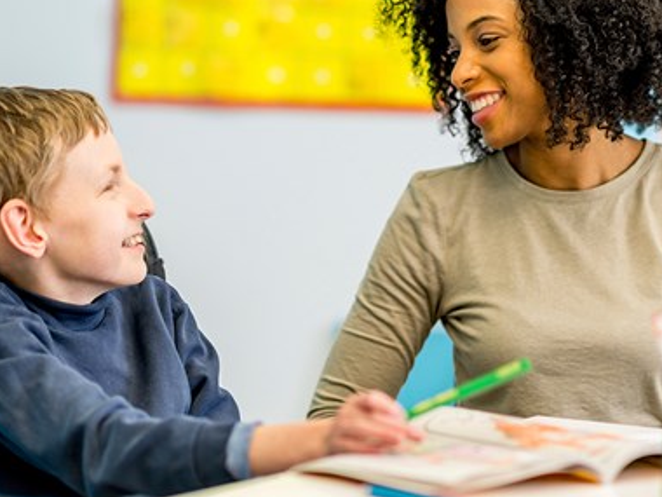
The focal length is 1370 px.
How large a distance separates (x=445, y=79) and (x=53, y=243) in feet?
2.16

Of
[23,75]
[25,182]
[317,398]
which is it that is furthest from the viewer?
[23,75]

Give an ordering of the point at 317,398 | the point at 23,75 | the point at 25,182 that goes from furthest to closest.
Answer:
the point at 23,75 → the point at 317,398 → the point at 25,182

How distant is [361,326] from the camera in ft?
5.45

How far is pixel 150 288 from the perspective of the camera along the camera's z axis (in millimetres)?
1483

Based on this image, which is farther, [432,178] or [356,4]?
[356,4]

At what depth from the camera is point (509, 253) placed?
64.2 inches

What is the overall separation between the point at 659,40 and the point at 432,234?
370mm

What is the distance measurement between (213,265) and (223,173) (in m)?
0.17

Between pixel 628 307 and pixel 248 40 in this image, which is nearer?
pixel 628 307

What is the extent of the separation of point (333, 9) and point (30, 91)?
118 centimetres

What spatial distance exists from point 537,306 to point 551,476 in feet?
1.90

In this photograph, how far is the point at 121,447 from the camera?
1092 millimetres

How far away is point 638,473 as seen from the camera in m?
1.07

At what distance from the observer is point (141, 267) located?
1.41 m

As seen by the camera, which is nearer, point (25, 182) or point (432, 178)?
point (25, 182)

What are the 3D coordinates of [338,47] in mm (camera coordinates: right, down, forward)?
(15, -372, 2545)

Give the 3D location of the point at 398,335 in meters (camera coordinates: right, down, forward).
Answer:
(0.08, 0.11, 1.66)

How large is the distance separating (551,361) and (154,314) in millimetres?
455

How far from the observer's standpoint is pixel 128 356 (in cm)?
141

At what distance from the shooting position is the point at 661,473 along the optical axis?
1.07 metres

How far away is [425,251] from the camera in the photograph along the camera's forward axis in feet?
5.46

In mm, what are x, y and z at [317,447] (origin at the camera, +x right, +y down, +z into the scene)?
(-10, 150, 1034)
